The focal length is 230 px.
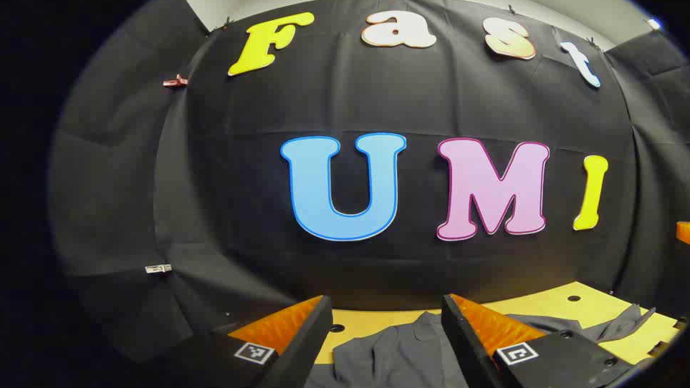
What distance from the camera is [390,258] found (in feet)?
1.983

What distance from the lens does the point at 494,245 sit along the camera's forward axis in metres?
0.528

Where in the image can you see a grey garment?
(402,378)

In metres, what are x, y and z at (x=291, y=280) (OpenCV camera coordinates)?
(-0.188, 0.325, 0.707)

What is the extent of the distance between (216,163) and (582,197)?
3.978 ft

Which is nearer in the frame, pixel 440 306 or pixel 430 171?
pixel 430 171

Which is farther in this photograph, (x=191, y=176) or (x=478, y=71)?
(x=191, y=176)

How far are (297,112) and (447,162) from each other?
44.3 centimetres

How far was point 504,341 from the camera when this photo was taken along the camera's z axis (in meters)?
0.061

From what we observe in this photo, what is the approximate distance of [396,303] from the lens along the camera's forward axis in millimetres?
664

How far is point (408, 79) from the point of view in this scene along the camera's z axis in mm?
552

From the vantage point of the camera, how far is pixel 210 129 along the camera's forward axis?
2.176 feet

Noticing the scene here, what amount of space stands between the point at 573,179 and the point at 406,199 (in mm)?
563

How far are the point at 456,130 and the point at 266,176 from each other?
54.2 centimetres

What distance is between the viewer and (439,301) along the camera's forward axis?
2.064 feet

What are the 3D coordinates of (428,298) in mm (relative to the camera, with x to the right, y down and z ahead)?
(254, 388, 633)

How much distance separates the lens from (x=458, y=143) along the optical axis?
1.736 feet
